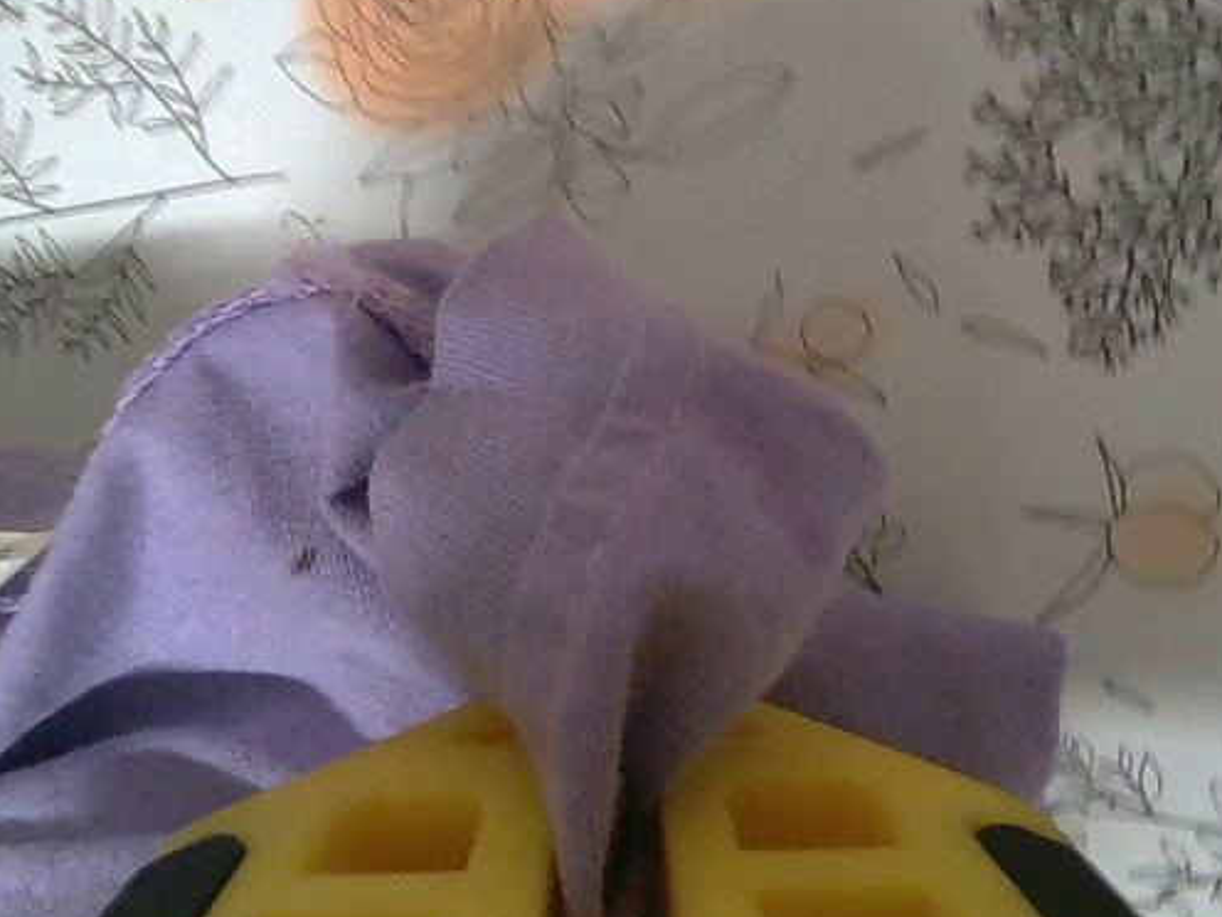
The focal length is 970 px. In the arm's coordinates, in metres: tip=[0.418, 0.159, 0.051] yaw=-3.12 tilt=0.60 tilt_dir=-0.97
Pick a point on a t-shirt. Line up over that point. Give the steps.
T-shirt: at (612, 481)
Spot straight below the gripper: (697, 640)
Error right in the image ≈ 0.005 m, ignoring height (the point only appears left of the landing spot because of the viewpoint)
Error up in the image ≈ 0.025 m
Image right, in the arm's axes = (cos(yaw), sin(yaw)) = (cos(-3.12), sin(-3.12)) = (-1.000, -0.022)
Image up, in the arm's axes = (-sin(yaw), cos(yaw)) = (0.022, -1.000)
Move = error right × image right + error up × image up = 0.005 × (-1.000, -0.022) + 0.025 × (0.022, -1.000) = (-0.004, -0.025) m
Target = tip + move = (0.418, 0.159) + (-0.004, -0.025) = (0.414, 0.134) m
Length of the move = √((-0.004)² + (-0.025)²) = 0.025 m
Lined up before moving (within 0.02 m)? 0.025 ≥ 0.02, so no
